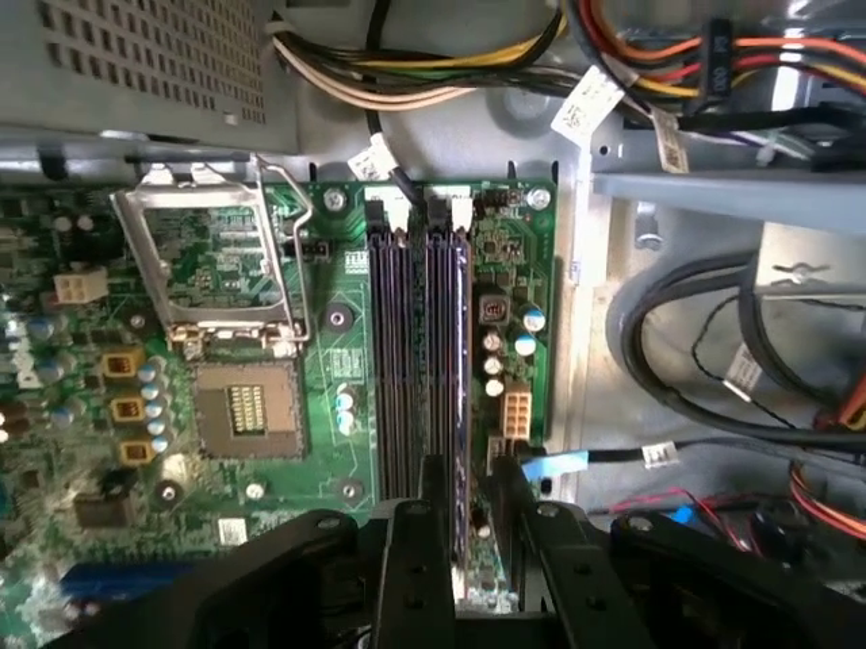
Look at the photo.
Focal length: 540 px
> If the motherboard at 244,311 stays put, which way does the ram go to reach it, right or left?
left
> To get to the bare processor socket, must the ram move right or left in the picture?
left
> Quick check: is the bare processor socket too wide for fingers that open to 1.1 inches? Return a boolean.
true
